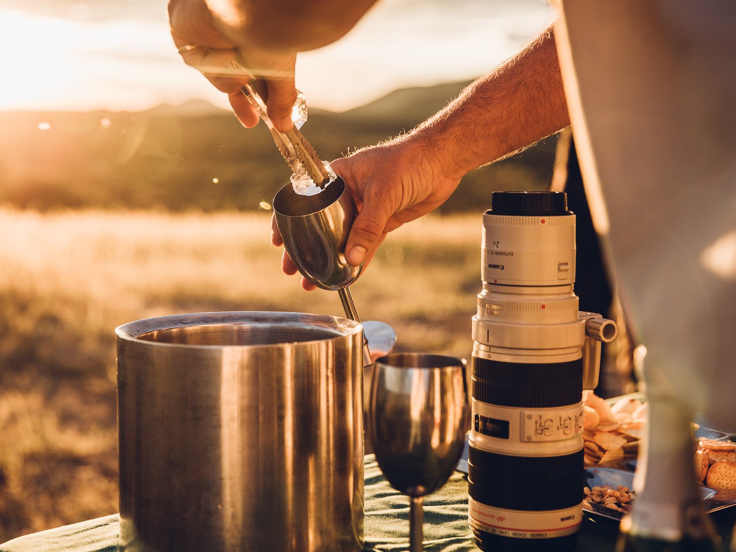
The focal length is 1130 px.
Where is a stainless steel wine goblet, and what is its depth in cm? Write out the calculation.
Location: (325, 251)
Edges: (288, 184), (379, 356)
Size in the image = √((379 − 288)² + (356 − 184)²) = 195 px
True size ≈ 16.4 cm
Depth = focal length × true size / size in the image = 1130 × 16.4 / 195 = 95.0 cm
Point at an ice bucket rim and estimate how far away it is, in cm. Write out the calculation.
Location: (236, 319)
Edges: (114, 330), (361, 325)
Size in the image = √((361 − 114)² + (330 − 325)²) = 247 px
True size ≈ 18.8 cm
Depth = focal length × true size / size in the image = 1130 × 18.8 / 247 = 86.0 cm
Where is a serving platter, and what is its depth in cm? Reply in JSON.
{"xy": [629, 472], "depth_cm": 94.7}
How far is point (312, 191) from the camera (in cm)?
97.7
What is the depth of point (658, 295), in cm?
62.0
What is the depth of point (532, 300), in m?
0.83
